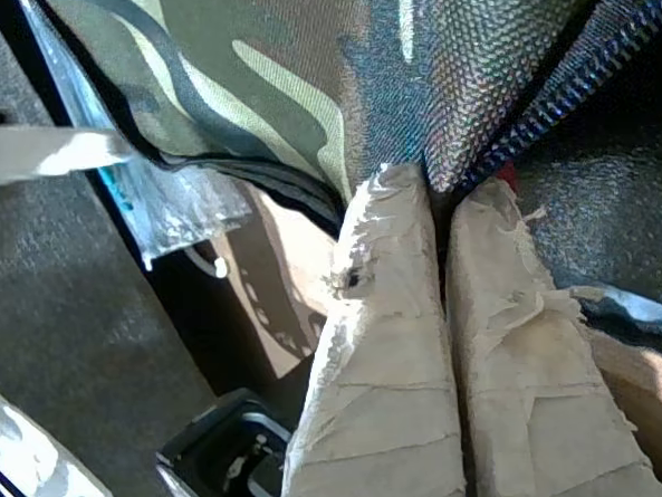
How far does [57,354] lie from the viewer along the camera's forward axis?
0.83 metres

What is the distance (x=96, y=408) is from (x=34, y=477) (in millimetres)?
100

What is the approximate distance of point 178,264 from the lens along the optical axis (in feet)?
3.08

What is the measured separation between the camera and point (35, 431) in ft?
2.75

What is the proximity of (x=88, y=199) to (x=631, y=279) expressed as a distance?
68.8 centimetres

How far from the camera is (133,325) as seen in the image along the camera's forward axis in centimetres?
89.3

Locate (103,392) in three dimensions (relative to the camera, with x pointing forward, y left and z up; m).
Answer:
(0.898, 0.277, -0.176)

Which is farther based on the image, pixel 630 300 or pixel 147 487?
pixel 147 487

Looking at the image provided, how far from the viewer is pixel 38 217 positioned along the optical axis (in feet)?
2.49

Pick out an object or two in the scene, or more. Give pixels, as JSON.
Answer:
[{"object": "zipper", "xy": [639, 17]}]

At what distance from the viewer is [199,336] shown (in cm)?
99.2

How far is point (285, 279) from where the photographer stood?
84.2 cm

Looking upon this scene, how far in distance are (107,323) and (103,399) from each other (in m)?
0.10

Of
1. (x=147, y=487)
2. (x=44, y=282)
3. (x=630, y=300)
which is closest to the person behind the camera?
(x=630, y=300)

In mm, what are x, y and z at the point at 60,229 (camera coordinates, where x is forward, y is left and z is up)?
(782, 286, 20)

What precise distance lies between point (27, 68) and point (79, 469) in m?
0.48

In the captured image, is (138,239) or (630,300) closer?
(630,300)

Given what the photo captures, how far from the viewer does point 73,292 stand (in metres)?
0.82
